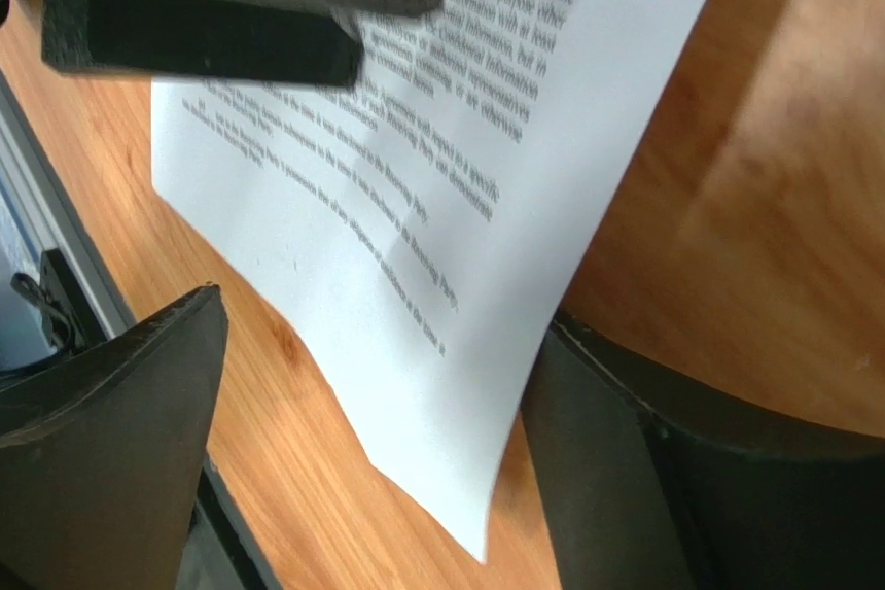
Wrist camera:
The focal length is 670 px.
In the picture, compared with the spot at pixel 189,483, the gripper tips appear higher.
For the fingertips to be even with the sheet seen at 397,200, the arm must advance 1.3 inches.
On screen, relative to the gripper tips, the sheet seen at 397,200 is higher.
